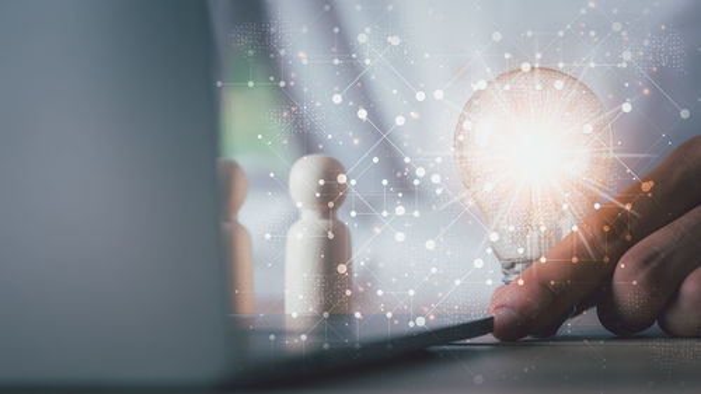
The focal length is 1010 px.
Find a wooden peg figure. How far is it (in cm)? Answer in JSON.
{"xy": [317, 240], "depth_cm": 33.5}
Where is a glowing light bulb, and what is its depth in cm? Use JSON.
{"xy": [532, 160], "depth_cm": 40.9}
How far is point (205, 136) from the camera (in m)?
0.180
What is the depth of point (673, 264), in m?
0.296
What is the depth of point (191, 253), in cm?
17.9
